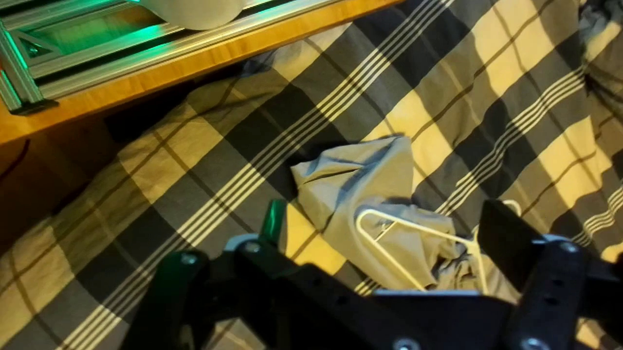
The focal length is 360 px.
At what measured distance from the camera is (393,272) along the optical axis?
0.616 m

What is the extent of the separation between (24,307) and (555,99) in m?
1.044

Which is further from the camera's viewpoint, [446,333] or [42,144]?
[42,144]

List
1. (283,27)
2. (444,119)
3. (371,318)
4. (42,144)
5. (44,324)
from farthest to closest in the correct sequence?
(42,144), (444,119), (44,324), (283,27), (371,318)

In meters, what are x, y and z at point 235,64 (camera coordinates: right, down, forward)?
(-0.147, -0.208, 0.666)

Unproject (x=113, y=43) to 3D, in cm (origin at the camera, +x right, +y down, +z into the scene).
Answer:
(-24.1, -15.9, 42.8)

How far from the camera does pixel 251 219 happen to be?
1.944 feet

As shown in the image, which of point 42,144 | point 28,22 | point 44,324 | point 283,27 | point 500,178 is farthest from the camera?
point 42,144

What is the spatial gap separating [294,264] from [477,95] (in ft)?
2.322

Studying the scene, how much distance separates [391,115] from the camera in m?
0.645

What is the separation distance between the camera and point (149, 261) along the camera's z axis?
55.9 cm

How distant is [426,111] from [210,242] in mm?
451

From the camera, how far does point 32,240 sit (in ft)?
2.002

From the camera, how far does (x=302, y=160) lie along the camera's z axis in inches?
23.80

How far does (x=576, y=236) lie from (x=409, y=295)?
0.931 m

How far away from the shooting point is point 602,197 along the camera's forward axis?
834mm

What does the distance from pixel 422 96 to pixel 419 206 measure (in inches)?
8.30

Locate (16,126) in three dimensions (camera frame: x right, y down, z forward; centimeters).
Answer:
(-35.6, -6.0, 42.7)

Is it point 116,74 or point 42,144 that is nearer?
point 116,74

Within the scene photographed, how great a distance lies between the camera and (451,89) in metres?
0.675

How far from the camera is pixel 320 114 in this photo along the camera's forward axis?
61.4 centimetres

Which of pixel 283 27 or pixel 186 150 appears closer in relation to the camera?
pixel 283 27

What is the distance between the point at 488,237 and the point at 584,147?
33.12 inches
